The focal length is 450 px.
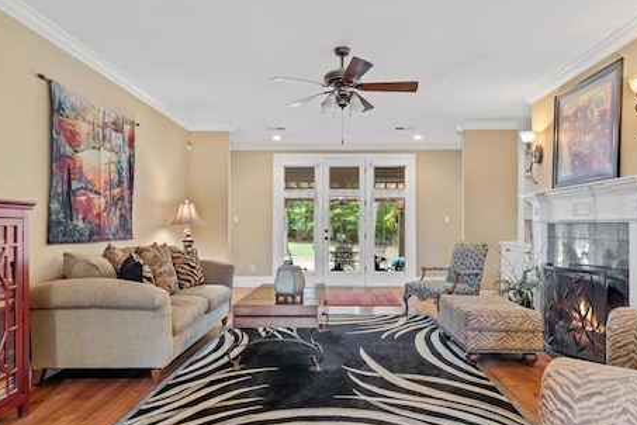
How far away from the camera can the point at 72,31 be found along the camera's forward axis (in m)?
3.52

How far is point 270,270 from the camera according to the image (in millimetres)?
7783

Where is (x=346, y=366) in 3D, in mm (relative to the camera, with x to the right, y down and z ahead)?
(221, 1188, 3384)

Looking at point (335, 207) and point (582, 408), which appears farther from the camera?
point (335, 207)

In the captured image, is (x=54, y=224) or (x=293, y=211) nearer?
(x=54, y=224)

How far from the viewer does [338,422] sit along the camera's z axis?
96.0 inches

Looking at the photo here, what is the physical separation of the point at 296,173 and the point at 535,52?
471 cm

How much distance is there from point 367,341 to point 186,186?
3795 mm

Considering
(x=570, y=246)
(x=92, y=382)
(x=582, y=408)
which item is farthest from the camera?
(x=570, y=246)

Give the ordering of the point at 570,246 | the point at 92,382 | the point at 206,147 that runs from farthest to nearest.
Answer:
the point at 206,147, the point at 570,246, the point at 92,382

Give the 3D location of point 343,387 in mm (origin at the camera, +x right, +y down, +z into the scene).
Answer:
(175, 1182, 2958)

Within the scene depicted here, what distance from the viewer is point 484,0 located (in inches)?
114

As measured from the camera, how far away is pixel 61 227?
11.9 ft

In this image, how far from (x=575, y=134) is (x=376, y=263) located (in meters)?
4.26

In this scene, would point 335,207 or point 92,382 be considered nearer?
point 92,382

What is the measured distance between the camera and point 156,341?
3.13m

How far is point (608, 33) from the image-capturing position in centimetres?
337

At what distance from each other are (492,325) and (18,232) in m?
3.22

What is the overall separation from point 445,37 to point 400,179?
4.34 metres

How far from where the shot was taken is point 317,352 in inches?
146

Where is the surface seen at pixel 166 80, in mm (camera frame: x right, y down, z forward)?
(-1538, -1335, 4685)

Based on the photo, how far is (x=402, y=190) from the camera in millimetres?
7699

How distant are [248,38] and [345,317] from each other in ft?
10.2
